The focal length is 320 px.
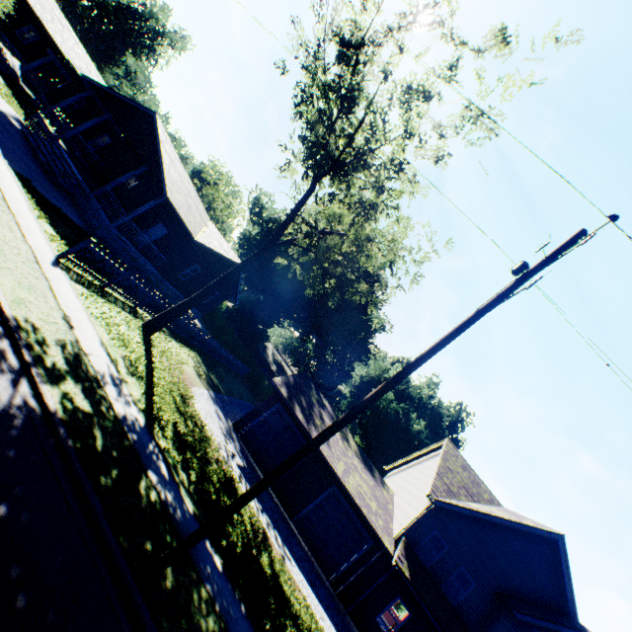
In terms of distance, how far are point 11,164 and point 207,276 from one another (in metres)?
14.5

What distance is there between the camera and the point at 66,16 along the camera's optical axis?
66.1m

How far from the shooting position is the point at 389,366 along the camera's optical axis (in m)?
56.6

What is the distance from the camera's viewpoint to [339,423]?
21.0 feet

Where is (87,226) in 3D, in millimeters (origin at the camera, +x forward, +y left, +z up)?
(17078, 12355, 4830)

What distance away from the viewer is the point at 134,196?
2364cm

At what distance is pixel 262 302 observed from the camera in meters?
45.4

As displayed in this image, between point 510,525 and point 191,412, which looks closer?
point 191,412

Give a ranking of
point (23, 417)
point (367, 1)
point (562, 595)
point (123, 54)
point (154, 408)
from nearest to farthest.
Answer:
point (23, 417)
point (154, 408)
point (367, 1)
point (562, 595)
point (123, 54)

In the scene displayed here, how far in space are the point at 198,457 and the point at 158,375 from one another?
3731 mm

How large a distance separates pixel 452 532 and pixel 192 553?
15.6 metres

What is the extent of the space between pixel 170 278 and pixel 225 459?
15166mm

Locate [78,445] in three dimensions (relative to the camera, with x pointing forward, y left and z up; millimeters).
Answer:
(6023, 4527, -2475)

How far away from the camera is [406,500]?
65.5 feet

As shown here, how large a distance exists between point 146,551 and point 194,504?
10.1 feet

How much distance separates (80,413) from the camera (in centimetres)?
668

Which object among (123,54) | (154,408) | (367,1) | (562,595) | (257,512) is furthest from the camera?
(123,54)

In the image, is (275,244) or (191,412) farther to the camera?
(275,244)

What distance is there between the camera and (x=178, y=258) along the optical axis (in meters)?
22.4

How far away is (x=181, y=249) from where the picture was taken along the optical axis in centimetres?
2228

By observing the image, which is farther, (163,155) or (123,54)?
(123,54)

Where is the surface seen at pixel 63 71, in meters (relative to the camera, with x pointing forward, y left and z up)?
(30.16, 24.08, 23.32)

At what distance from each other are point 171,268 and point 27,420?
1890cm
